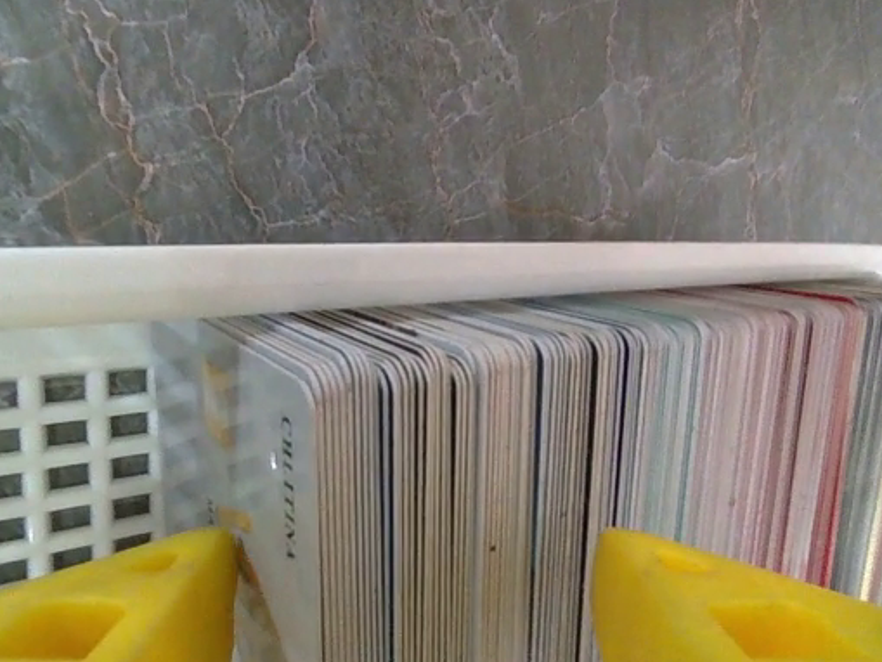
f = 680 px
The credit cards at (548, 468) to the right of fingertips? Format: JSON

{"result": true}

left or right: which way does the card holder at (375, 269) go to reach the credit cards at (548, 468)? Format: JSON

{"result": "right"}

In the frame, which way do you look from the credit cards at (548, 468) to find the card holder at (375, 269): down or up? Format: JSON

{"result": "up"}

